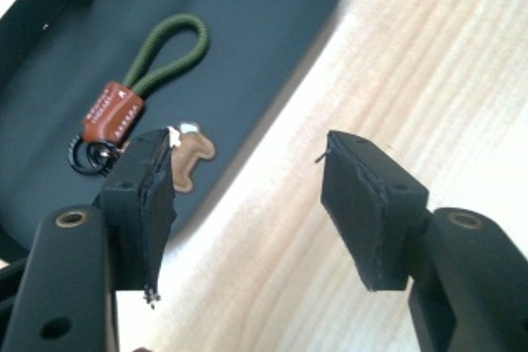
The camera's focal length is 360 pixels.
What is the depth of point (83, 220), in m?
0.075
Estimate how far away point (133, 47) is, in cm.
23.3
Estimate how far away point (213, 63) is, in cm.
22.9
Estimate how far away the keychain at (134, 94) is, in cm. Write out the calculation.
Physical size: about 12.2 cm
Edges: (73, 168), (197, 19)
Apparent size = sqrt((197 - 73)^2 + (168 - 19)^2) = 194 px
Depth = focal length * physical size / apparent size = 360 * 12.2 / 194 = 22.6 cm
